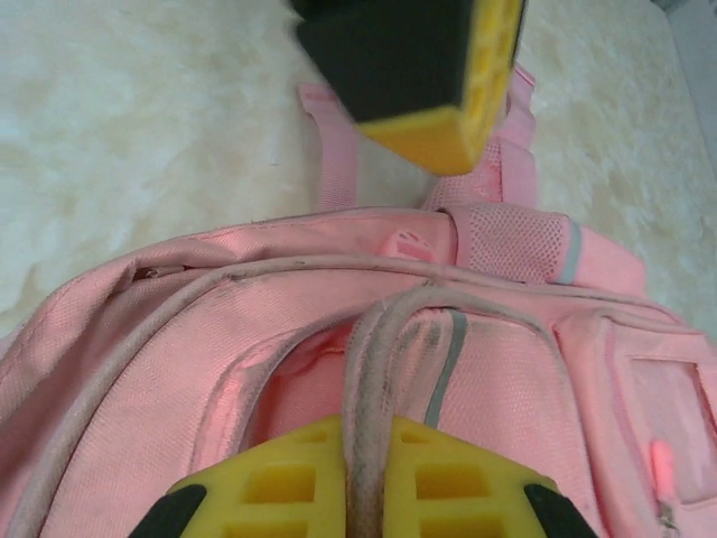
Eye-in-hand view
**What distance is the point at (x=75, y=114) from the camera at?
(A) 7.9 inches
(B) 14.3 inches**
A

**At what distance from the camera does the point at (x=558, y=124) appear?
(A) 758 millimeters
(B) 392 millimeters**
B

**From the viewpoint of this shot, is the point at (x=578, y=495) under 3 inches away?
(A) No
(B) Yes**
A

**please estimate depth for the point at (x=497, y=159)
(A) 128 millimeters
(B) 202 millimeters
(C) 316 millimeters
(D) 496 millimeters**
C

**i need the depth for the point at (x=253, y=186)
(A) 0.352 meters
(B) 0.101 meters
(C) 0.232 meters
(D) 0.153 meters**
C

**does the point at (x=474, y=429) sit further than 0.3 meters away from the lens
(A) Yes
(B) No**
B

